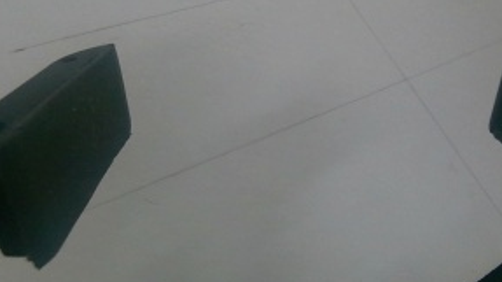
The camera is 7.1 inches above the table.
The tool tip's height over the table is 3.6 inches.
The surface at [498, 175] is 0.0 inches above the table.
